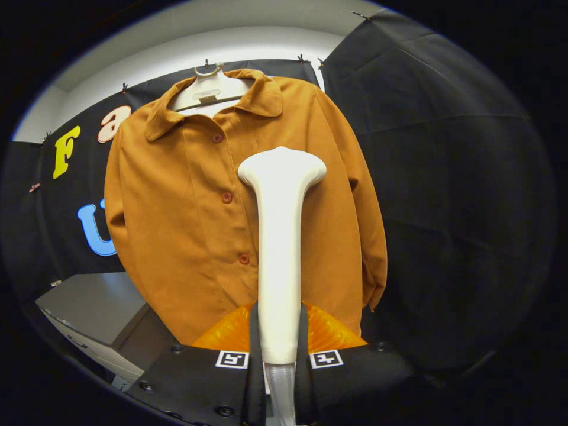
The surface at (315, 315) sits 107 mm from the camera.
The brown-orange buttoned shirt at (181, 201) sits 253 mm from the camera.
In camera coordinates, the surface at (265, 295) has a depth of 115 mm.
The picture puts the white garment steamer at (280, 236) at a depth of 134 mm.
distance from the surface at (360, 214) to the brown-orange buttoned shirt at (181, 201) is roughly 274 mm
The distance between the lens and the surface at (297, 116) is 266 mm.
